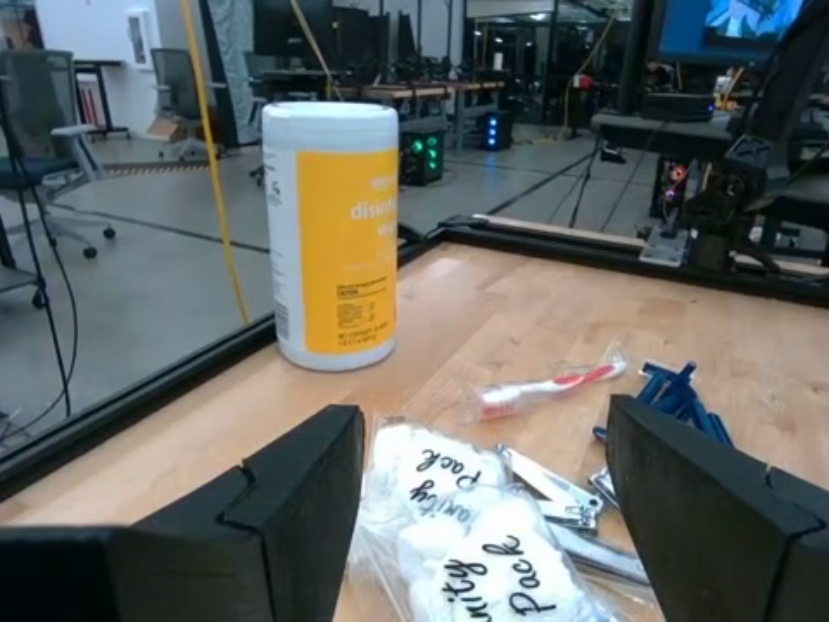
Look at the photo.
What advance is still needed to bring the fingertips level with the red-and-white brush at x=556, y=384? Reply in plain English. Answer: The red-and-white brush at x=556, y=384 is 0.331 m ahead.
does the tool need to go right to center on the red-and-white brush at x=556, y=384 Answer: yep
